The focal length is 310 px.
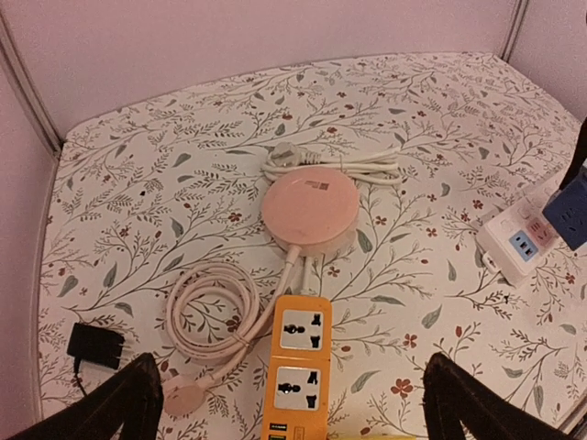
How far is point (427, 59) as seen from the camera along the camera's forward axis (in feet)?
2.063

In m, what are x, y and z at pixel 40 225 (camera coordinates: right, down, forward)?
(-0.398, 0.017, 0.389)

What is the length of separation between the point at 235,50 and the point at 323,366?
1.742 ft

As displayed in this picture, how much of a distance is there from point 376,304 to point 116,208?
0.332m

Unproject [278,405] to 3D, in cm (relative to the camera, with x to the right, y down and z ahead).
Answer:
(-0.9, 14.4, 20.6)

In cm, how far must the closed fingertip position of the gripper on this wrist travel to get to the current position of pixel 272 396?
14.7

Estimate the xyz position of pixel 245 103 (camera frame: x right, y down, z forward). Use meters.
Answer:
(-0.076, -0.187, 0.496)

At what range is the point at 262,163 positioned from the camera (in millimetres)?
407

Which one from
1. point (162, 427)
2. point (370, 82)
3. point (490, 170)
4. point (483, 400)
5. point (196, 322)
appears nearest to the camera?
point (483, 400)

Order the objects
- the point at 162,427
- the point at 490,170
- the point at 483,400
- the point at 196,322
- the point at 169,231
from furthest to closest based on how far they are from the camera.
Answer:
the point at 490,170 > the point at 169,231 > the point at 196,322 > the point at 162,427 > the point at 483,400

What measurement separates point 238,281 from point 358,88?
16.40 inches

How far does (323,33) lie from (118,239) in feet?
1.709

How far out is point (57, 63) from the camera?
391mm

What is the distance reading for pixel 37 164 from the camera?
0.414m

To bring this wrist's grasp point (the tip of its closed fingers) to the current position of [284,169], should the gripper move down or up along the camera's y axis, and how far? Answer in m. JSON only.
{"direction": "up", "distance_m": 0.106}

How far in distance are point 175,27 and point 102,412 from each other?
55.3 centimetres

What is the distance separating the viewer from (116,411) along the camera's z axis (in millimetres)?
64

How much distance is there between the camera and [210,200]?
1.211ft

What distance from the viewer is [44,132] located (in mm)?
447

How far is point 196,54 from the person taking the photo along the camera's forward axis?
49.6 centimetres

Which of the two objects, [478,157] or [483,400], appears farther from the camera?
[478,157]

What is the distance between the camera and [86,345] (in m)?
0.234

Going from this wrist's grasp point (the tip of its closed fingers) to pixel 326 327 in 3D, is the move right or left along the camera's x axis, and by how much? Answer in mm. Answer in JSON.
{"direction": "right", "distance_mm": 30}

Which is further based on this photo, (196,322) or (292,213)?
(292,213)

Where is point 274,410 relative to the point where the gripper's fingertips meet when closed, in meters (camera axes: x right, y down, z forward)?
(-0.012, 0.095, 0.112)

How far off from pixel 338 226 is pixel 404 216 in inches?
4.16

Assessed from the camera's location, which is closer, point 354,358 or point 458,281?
point 354,358
